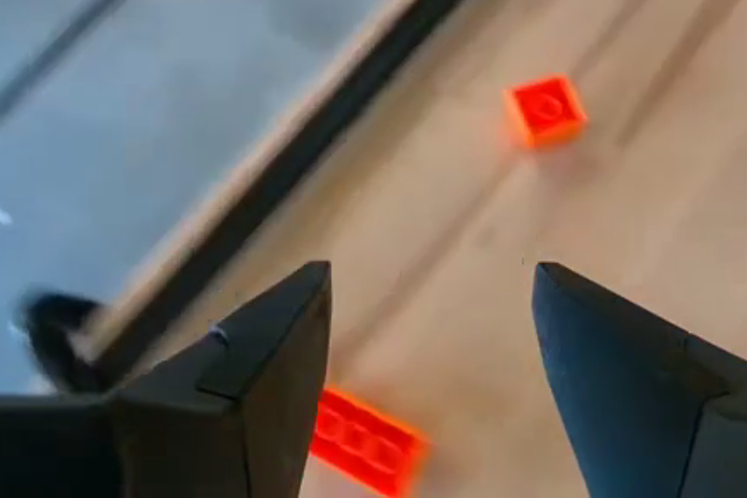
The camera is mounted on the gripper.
Prompt: Operator check: the red block near (361, 440) left or right of TCP?
Response: left

